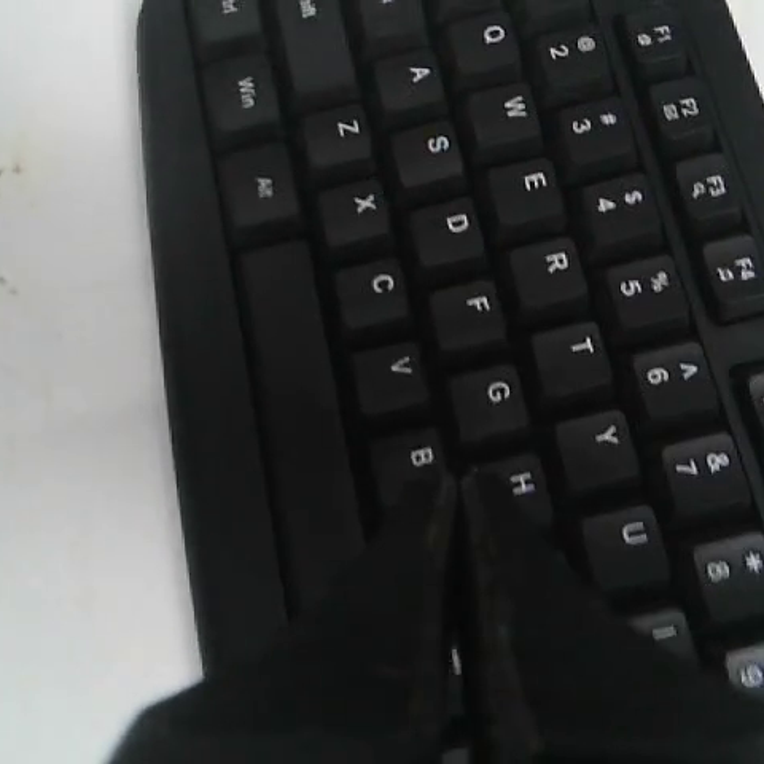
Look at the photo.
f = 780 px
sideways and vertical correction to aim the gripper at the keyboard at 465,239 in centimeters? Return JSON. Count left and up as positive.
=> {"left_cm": -0.3, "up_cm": 3.6}
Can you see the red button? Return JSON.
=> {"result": false}
